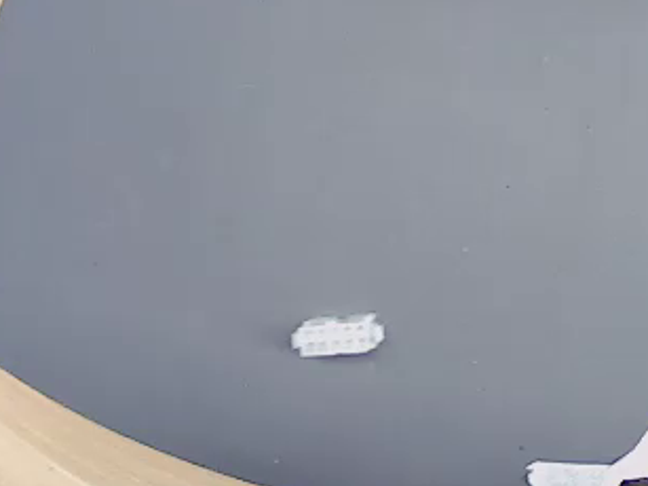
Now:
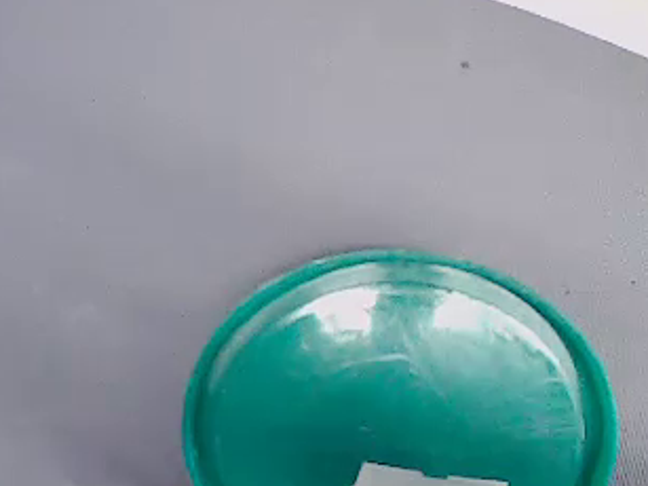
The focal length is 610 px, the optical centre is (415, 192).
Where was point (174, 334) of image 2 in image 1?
out of view
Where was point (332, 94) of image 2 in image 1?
out of view
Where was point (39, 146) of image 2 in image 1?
out of view
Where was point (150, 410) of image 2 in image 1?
out of view
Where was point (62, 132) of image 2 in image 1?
out of view
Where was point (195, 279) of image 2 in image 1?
out of view
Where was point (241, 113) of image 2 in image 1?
out of view
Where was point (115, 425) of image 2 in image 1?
out of view
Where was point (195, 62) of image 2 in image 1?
out of view
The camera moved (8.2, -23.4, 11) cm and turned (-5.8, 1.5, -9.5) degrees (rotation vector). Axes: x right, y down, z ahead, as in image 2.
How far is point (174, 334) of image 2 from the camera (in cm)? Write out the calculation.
Match in image 1: out of view, so can't triangulate
Depth ~ 10.9 cm
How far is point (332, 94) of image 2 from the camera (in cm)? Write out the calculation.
Match in image 1: out of view, so can't triangulate
Depth ~ 11.0 cm
